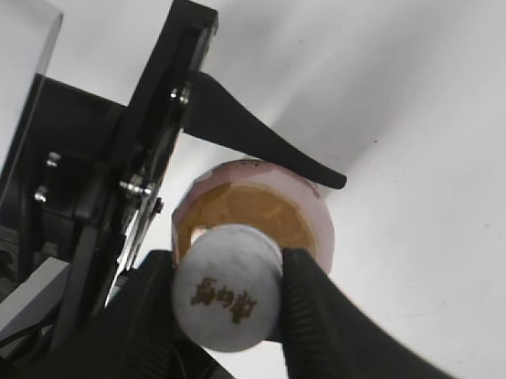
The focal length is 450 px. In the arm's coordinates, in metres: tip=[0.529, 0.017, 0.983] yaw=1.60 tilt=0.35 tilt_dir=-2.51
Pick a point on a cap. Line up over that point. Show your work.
Cap: at (226, 300)
Going straight down, the gripper lands at: (228, 283)
Gap right in the image ≈ 0.001 m
Gap up in the image ≈ 0.000 m
Image right, in the arm's axes = (cos(yaw), sin(yaw)) = (cos(1.60), sin(1.60)) = (-0.029, 1.000)
Image up, in the arm's axes = (-sin(yaw), cos(yaw)) = (-1.000, -0.029)
Move = gap right * image right + gap up * image up = 0.001 * (-0.029, 1.000) + 0.000 * (-1.000, -0.029) = (0.000, 0.001) m
New position = tip + move = (0.529, 0.017) + (0.000, 0.001) = (0.529, 0.018) m
Distance to move = sqrt(0.000^2 + 0.001^2) = 0.001 m
Lined up already (within 0.02 m)? 0.001 < 0.02, so yes
